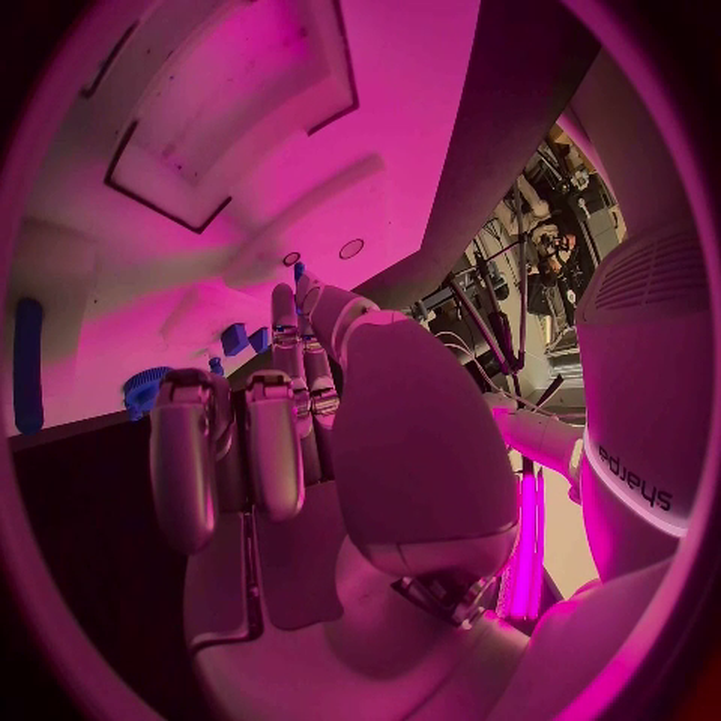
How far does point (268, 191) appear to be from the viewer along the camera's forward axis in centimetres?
7.5

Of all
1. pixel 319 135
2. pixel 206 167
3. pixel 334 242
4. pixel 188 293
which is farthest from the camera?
pixel 334 242

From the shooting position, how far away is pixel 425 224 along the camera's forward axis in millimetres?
185

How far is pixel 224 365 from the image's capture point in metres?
0.217

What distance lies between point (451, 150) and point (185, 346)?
0.241 m

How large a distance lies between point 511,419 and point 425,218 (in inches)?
17.88

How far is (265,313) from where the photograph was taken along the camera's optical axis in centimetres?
17.0

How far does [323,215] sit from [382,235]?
0.242 ft

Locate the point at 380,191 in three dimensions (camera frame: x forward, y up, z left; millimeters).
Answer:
(112, 87, -16)

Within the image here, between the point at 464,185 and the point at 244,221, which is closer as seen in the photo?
the point at 244,221

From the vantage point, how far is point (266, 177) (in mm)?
68

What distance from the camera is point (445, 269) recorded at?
1.358 feet

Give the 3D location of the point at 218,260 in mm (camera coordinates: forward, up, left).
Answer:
(92, 45, 76)

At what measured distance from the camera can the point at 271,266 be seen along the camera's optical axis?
0.120 m

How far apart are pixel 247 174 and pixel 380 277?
232 millimetres

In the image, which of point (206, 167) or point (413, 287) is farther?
point (413, 287)

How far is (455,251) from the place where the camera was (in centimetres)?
32.7

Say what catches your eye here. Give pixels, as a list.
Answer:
- board [181, 90]
